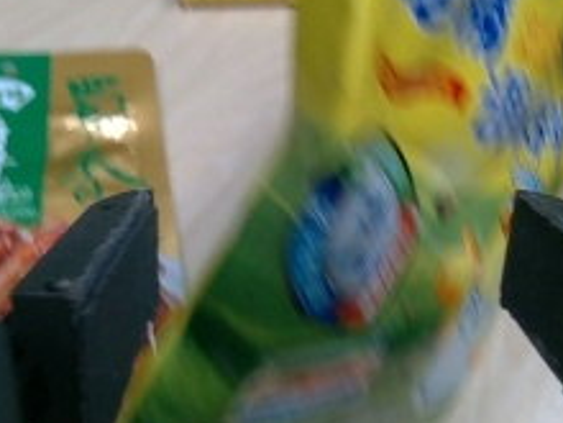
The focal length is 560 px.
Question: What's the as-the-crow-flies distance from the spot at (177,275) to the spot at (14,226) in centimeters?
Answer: Approx. 7.6 cm.

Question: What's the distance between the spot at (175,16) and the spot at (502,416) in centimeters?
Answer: Approx. 31.3 cm.

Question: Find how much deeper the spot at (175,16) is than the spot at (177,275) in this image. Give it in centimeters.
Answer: Approx. 13.4 cm.

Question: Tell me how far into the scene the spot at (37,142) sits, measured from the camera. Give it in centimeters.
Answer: Approx. 28.6 cm.

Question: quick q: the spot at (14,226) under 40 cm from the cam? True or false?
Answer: True.

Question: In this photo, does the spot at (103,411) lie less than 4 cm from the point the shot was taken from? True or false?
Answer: False.

